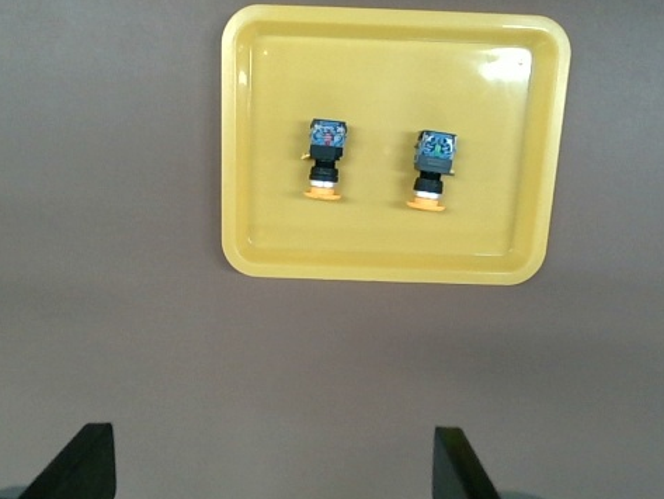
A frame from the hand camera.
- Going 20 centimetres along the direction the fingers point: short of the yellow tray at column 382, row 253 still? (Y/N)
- Y
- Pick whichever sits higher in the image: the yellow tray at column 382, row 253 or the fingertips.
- the yellow tray at column 382, row 253
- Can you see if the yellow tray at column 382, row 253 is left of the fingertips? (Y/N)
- N
